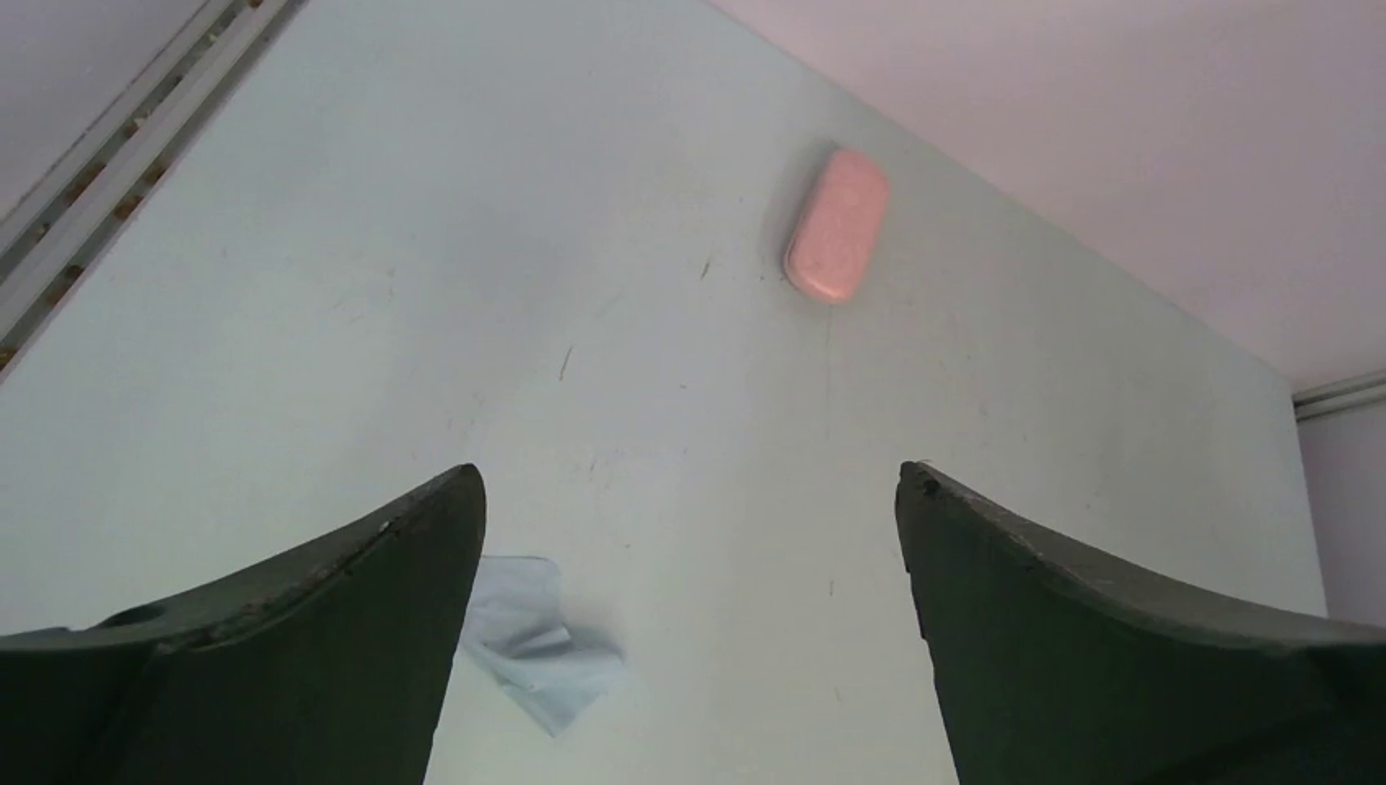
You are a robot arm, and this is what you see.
The pink case @ (844, 213) lies at a distance from the light blue cloth @ (556, 666) of about 398 mm.
From the image, the width of the pink case is estimated at 64 mm.
